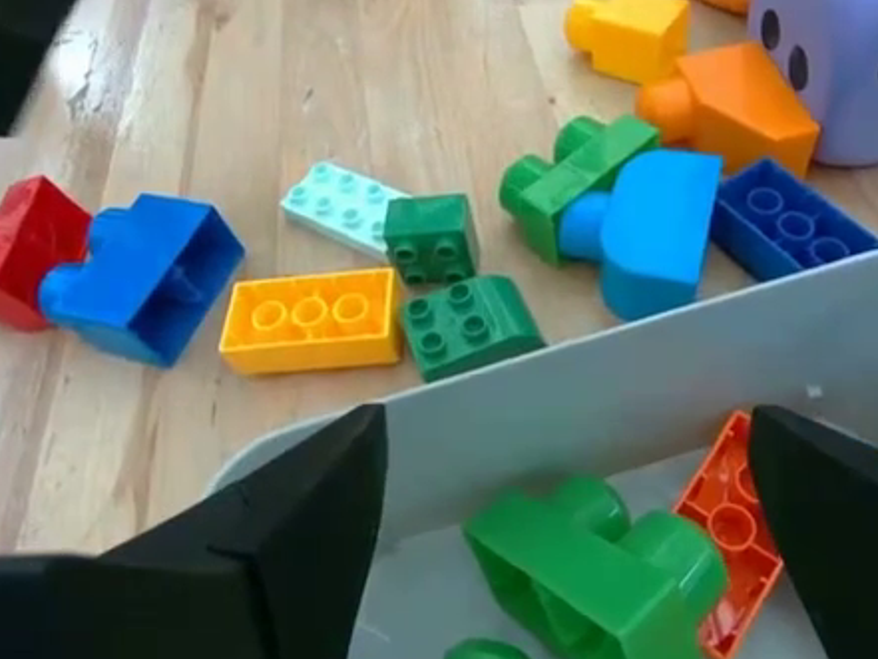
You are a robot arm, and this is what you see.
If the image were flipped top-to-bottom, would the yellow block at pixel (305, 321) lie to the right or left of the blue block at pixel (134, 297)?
right

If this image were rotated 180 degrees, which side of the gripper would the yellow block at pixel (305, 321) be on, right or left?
right

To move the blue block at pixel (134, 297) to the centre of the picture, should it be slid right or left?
right

